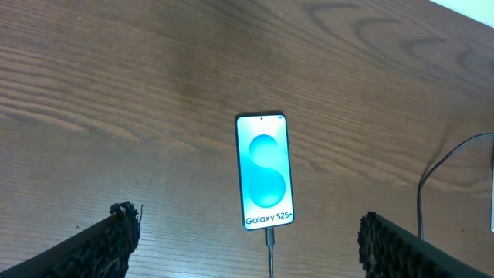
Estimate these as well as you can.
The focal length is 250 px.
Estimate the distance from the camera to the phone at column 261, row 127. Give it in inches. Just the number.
14.0
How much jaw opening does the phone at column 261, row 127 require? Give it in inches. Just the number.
3.0
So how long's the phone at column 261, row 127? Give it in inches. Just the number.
6.3
